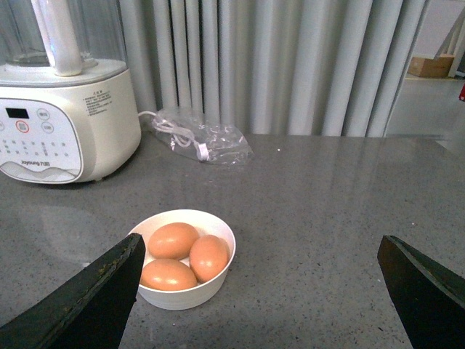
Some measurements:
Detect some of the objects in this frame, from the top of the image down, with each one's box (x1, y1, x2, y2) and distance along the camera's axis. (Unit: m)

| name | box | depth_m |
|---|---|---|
| white egg steamer | [0, 0, 141, 184] | 0.395 |
| clear plastic bag | [139, 108, 253, 165] | 0.605 |
| white power cord | [138, 111, 209, 161] | 0.602 |
| white bowl | [130, 209, 236, 310] | 0.351 |
| brown egg | [147, 222, 199, 260] | 0.321 |
| brown egg | [190, 235, 229, 283] | 0.299 |
| brown egg | [140, 259, 198, 291] | 0.276 |

